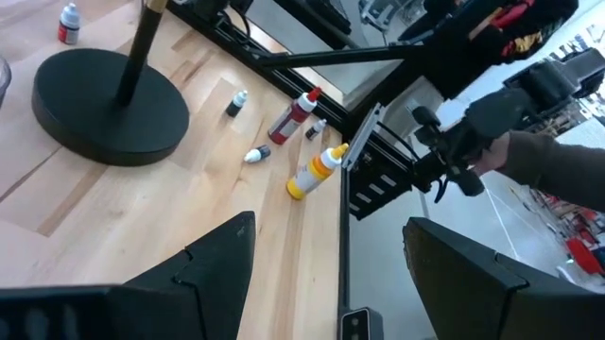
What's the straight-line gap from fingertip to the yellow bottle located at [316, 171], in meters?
0.32
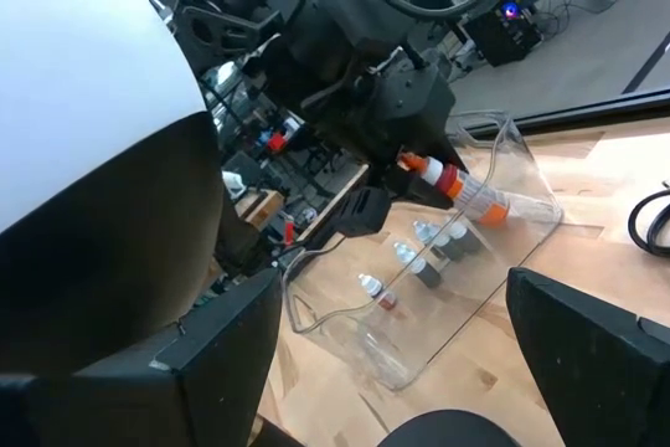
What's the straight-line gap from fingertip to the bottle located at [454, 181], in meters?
0.28
